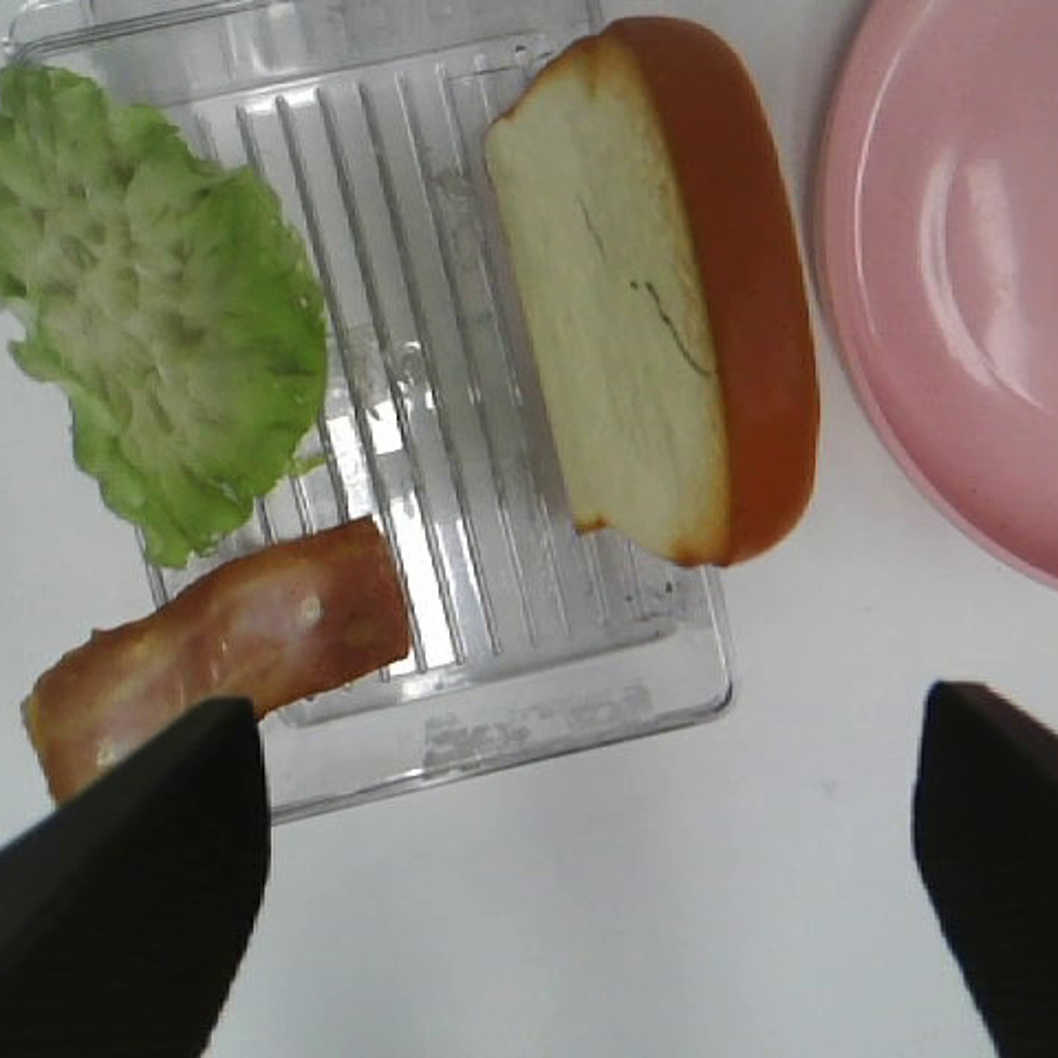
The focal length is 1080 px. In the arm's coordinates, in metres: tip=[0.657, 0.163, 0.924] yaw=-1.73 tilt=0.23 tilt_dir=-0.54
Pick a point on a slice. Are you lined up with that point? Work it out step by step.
Slice: pixel (635, 164)
Going straight down, the gripper lands at: (513, 491)
Offset right in the picture ≈ 0.015 m
Offset up in the picture ≈ 0.075 m
Picture right, in the arm's axes = (cos(yaw), sin(yaw)) = (cos(-1.73), sin(-1.73)) = (-0.159, -0.987)
Picture up, in the arm's axes = (-sin(yaw), cos(yaw)) = (0.987, -0.159)
Move = offset right * picture right + offset up * picture up = 0.015 * (-0.159, -0.987) + 0.075 * (0.987, -0.159) = (0.072, -0.027) m
Target = tip + move = (0.657, 0.163) + (0.072, -0.027) = (0.729, 0.136) m
Length of the move = sqrt(0.072^2 + (-0.027)^2) = 0.077 m
Lined up (within 0.02 m)? 0.077 >= 0.02, so no
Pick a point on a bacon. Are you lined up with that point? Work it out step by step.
Bacon: pixel (296, 618)
Going straight down, the gripper lands at: (513, 491)
Offset right in the picture ≈ -0.060 m
Offset up in the picture ≈ -0.034 m
Picture right, in the arm's axes = (cos(yaw), sin(yaw)) = (cos(-1.73), sin(-1.73)) = (-0.159, -0.987)
Picture up, in the arm's axes = (-sin(yaw), cos(yaw)) = (0.987, -0.159)
Move = offset right * picture right + offset up * picture up = -0.060 * (-0.159, -0.987) + (-0.034) * (0.987, -0.159) = (-0.024, 0.065) m
Target = tip + move = (0.657, 0.163) + (-0.024, 0.065) = (0.633, 0.228) m
Length of the move = sqrt((-0.024)^2 + 0.065^2) = 0.069 m
Lined up (within 0.02 m)? 0.069 >= 0.02, so no
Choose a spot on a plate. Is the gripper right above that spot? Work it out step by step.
Plate: pixel (1056, 181)
Going straight down, the gripper lands at: (513, 491)
Offset right in the picture ≈ 0.151 m
Offset up in the picture ≈ 0.089 m
Picture right, in the arm's axes = (cos(yaw), sin(yaw)) = (cos(-1.73), sin(-1.73)) = (-0.159, -0.987)
Picture up, in the arm's axes = (-sin(yaw), cos(yaw)) = (0.987, -0.159)
Move = offset right * picture right + offset up * picture up = 0.151 * (-0.159, -0.987) + 0.089 * (0.987, -0.159) = (0.064, -0.163) m
Target = tip + move = (0.657, 0.163) + (0.064, -0.163) = (0.721, 0.000) m
Length of the move = sqrt(0.064^2 + (-0.163)^2) = 0.175 m
Lined up (within 0.02 m)? 0.175 >= 0.02, so no
